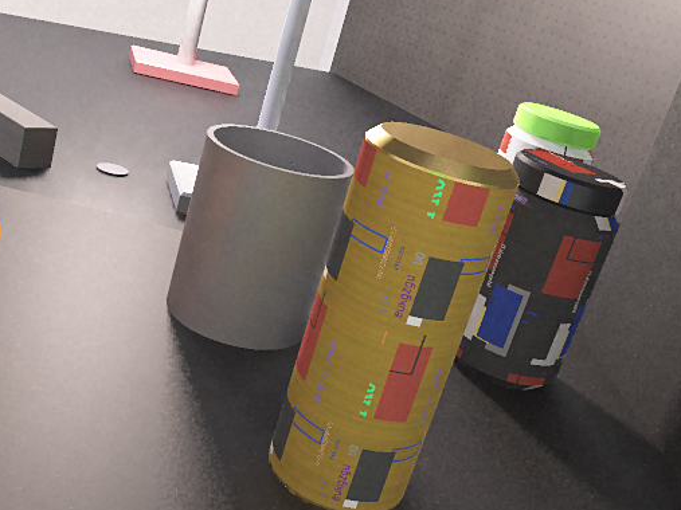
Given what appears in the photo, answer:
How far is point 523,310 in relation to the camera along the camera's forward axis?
451 mm

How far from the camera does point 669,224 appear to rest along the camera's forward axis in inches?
19.75

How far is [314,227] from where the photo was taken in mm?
415

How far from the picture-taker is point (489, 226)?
293 millimetres

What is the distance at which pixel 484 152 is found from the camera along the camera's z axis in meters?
0.310

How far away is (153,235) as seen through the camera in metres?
0.525

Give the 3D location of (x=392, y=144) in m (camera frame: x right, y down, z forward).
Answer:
(0.016, -0.035, 0.288)

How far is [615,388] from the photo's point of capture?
512mm

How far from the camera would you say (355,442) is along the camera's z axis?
1.022 ft

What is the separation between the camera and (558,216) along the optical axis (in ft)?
1.430

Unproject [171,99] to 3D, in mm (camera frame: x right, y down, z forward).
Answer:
(-164, -151, 888)

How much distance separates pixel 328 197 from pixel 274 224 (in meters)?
0.028

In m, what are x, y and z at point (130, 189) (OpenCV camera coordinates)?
(-0.140, -0.044, 0.610)
